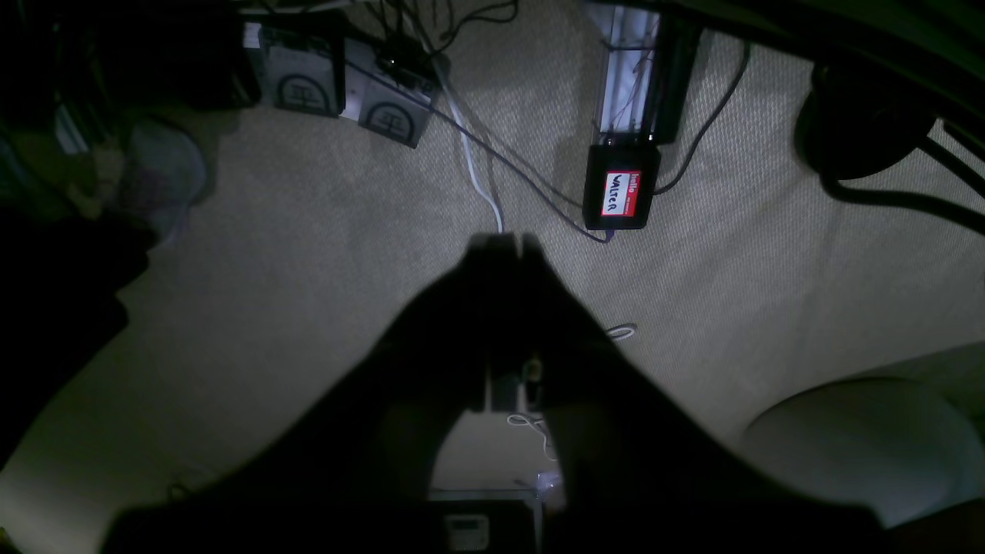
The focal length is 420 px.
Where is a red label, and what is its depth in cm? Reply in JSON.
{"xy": [622, 191], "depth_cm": 62.1}
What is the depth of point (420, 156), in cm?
67.5
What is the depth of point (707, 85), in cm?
59.7
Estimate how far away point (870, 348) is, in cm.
90.5
